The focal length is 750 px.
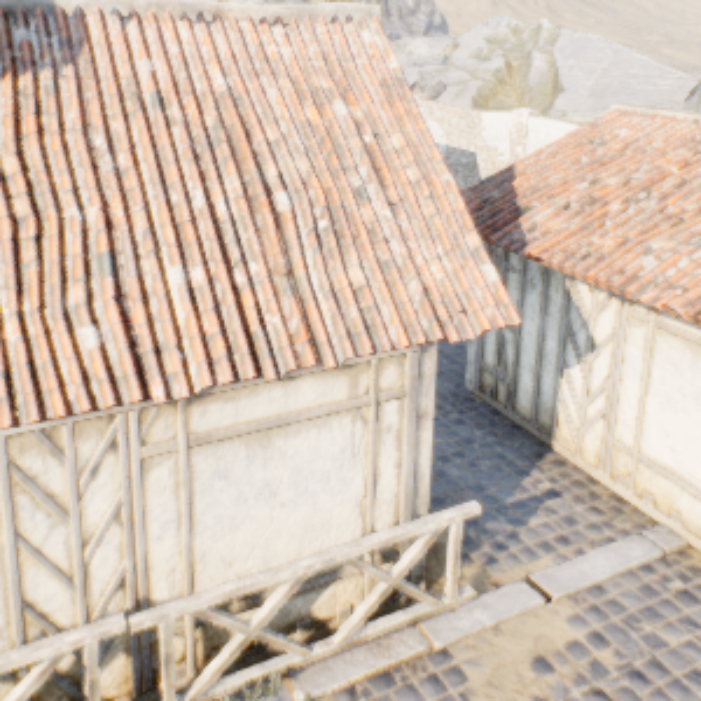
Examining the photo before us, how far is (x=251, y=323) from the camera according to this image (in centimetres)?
652

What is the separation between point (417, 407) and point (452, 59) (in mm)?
32851

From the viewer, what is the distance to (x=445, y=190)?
7.90m

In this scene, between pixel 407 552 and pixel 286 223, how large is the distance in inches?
133

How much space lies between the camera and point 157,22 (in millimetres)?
7416

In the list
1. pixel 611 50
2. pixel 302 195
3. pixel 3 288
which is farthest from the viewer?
pixel 611 50

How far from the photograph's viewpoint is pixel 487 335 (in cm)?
1206

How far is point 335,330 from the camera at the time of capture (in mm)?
6767

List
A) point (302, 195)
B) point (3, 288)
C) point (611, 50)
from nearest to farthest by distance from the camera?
point (3, 288)
point (302, 195)
point (611, 50)

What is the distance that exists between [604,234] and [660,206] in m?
0.85

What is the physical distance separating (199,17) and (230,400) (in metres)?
4.25

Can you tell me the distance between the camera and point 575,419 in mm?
10708

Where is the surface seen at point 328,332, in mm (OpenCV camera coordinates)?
(-206, -200, 6764)

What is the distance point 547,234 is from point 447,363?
449cm

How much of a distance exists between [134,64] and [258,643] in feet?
18.7

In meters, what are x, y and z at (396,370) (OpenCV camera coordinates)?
(0.42, 0.13, 7.19)

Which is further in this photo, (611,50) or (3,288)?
(611,50)

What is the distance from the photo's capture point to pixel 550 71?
99.6 ft

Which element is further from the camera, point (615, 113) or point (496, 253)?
point (615, 113)

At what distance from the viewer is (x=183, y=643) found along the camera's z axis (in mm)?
7173

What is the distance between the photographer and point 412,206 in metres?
7.68

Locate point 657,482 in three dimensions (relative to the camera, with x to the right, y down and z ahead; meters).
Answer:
(3.69, 1.49, 9.69)

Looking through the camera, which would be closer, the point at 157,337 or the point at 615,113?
the point at 157,337
